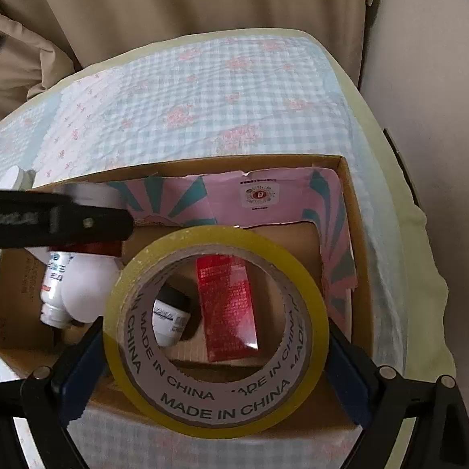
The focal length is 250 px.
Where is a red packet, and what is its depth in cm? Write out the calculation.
Position in the image: (229, 307)
Opposite edges: (201, 310), (252, 303)
Apparent size = √((252 - 201)² + (310 - 303)²) = 51 px
Physical size ≈ 3.9 cm
Depth = focal length · physical size / apparent size = 250 · 3.9 / 51 = 19.1 cm
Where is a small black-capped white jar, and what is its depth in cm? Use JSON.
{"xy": [170, 319], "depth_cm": 18.3}
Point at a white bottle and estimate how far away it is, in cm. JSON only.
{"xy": [55, 291], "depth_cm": 21.1}
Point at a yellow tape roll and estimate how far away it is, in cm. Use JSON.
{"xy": [212, 412], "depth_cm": 9.6}
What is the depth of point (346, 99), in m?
0.258
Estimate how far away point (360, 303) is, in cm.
11.3
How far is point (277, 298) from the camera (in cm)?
20.7
